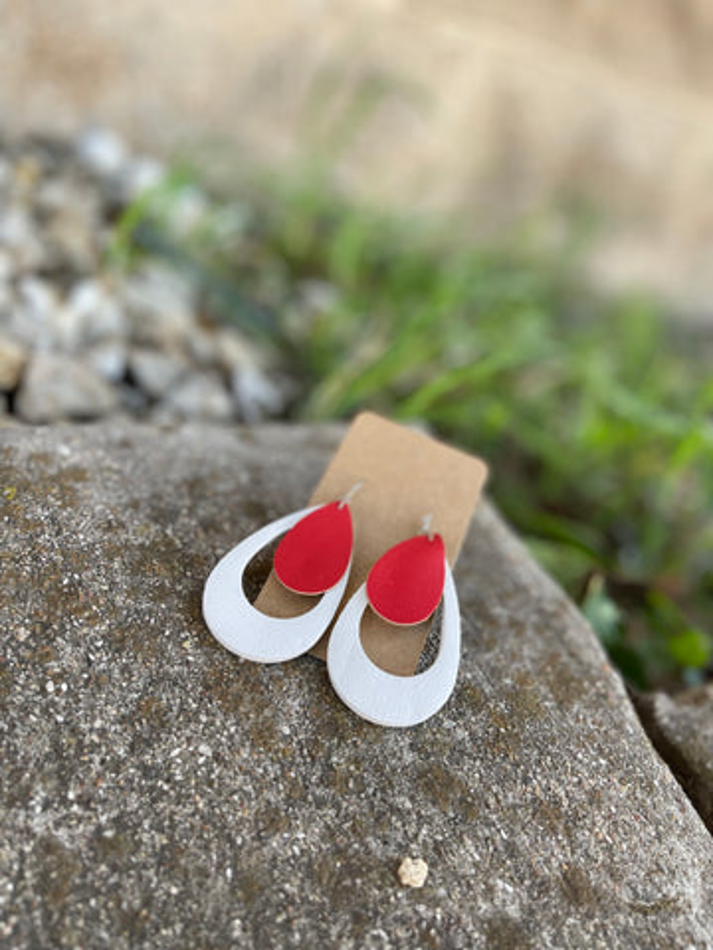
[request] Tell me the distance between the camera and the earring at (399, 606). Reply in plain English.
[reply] About 34.1 cm.
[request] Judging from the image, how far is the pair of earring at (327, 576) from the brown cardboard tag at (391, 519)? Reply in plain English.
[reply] I'd say 4.1 cm.
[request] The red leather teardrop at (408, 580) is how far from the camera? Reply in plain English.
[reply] Depth: 34.5 cm.
